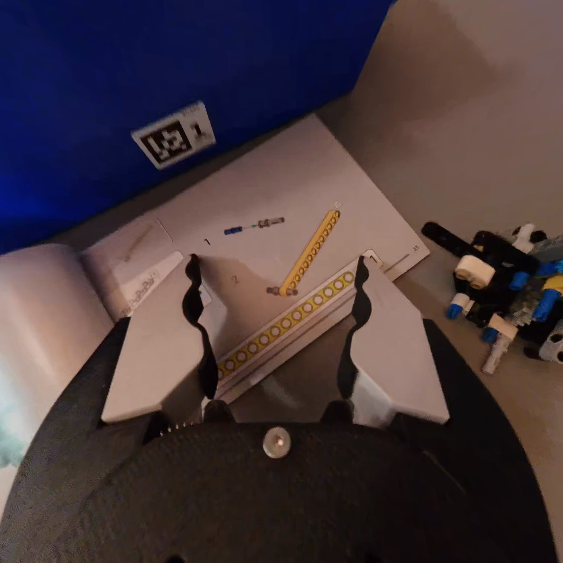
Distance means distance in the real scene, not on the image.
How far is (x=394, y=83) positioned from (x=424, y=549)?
24.4cm

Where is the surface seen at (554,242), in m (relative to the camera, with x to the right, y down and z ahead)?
(0.124, -0.018, 0.107)

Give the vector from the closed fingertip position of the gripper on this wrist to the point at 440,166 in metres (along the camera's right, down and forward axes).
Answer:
(0.112, -0.066, 0.013)

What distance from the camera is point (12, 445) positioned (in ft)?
0.360

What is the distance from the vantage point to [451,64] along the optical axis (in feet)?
0.592

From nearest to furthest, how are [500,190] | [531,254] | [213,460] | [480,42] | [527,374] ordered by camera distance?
[213,460] < [531,254] < [527,374] < [500,190] < [480,42]

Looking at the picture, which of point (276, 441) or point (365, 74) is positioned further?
point (365, 74)

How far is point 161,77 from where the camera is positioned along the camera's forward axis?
0.098 m

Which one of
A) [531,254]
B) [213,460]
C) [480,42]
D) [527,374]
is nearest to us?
[213,460]

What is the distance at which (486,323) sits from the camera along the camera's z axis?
13.0cm

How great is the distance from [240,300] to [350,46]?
6.26 inches

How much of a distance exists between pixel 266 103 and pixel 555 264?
17.2cm

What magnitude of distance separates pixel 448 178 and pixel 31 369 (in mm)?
263

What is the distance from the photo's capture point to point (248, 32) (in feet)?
0.325

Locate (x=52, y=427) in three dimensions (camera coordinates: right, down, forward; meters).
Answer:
(-0.054, 0.034, 0.056)

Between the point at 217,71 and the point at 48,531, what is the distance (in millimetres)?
155

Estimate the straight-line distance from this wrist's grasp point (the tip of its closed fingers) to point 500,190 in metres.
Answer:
0.159

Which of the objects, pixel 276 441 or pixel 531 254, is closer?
pixel 276 441

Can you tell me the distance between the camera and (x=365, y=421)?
0.071 m

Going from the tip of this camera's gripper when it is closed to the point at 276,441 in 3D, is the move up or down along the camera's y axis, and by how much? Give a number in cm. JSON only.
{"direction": "down", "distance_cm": 5.0}

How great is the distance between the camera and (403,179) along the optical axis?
0.164 meters

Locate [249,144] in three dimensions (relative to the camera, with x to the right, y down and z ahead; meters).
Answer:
(-0.022, -0.096, 0.165)

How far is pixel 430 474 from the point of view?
0.150 feet

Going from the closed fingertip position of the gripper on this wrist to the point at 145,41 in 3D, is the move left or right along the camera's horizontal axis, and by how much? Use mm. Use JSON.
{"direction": "left", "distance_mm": 49}

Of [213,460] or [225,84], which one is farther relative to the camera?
[225,84]

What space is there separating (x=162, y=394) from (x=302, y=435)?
38 mm

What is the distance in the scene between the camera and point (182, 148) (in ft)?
0.457
